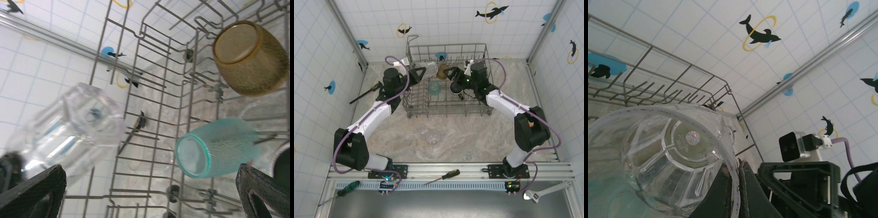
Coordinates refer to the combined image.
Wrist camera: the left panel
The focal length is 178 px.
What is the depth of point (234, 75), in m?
0.198
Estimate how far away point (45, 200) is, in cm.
8.3
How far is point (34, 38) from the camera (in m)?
0.625
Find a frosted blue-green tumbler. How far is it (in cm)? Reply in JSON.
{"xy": [217, 147], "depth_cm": 20.3}
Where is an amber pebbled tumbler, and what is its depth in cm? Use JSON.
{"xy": [251, 57], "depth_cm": 17.5}
